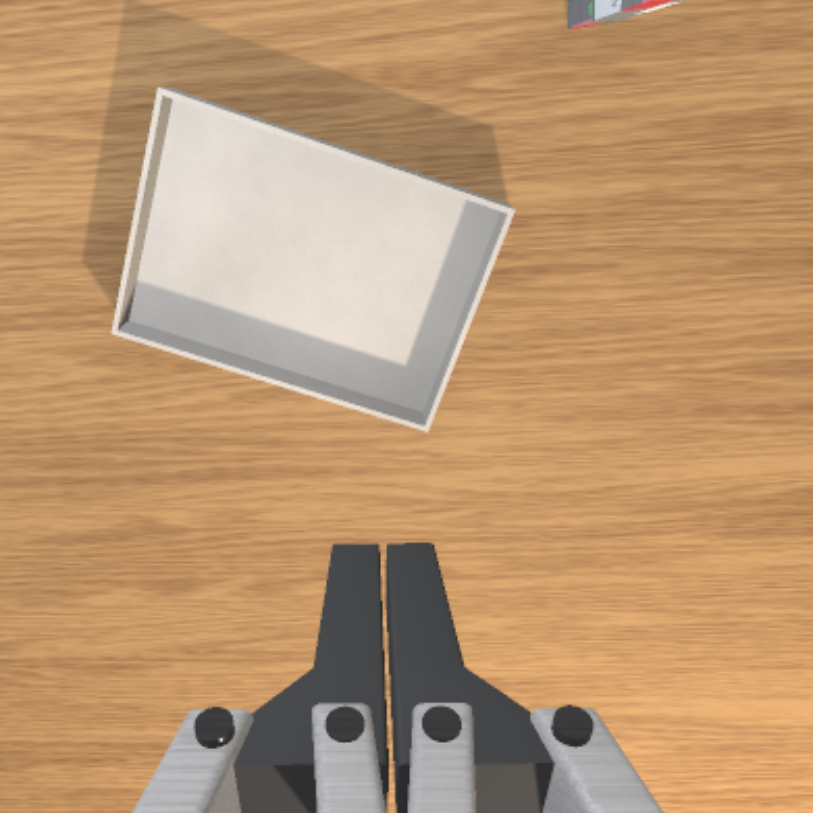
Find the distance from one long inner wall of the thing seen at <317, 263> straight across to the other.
About 8.5 cm
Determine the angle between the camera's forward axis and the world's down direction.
About 21 deg
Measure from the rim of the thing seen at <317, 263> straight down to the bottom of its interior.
About 1.5 cm
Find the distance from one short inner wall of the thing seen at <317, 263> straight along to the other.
About 12.4 cm
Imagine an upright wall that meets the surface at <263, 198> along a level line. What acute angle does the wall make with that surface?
About 90 deg
